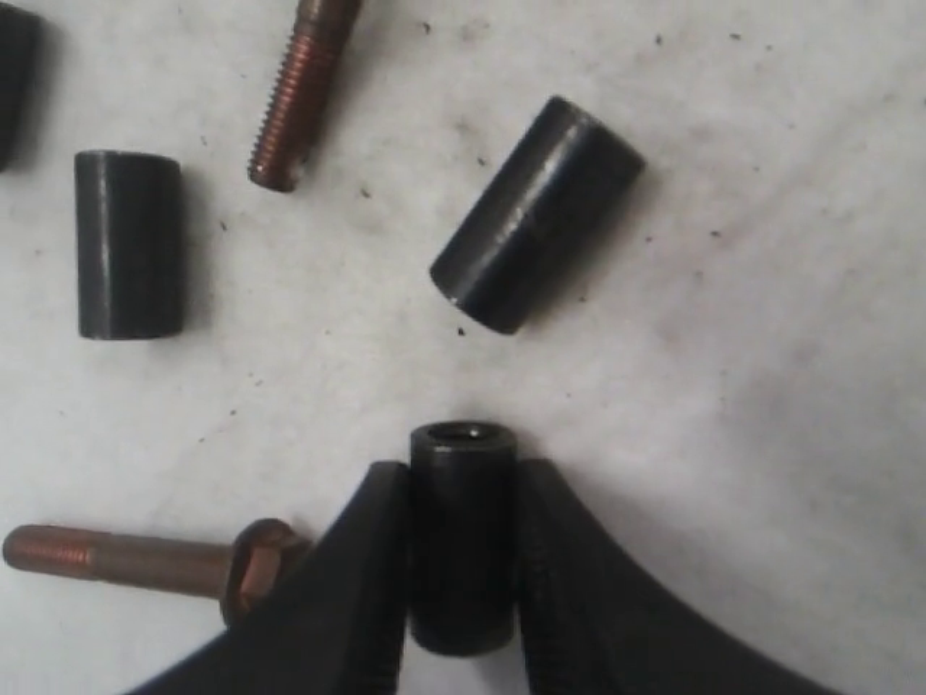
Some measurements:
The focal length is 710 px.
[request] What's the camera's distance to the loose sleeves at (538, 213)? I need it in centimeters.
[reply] 10.3 centimeters.
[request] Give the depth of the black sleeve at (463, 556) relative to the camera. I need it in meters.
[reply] 0.107 meters.
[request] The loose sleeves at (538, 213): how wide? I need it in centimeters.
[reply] 1.7 centimeters.
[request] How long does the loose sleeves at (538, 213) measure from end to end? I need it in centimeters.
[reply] 3.4 centimeters.
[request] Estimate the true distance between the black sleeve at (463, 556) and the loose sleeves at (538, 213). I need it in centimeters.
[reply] 5.2 centimeters.
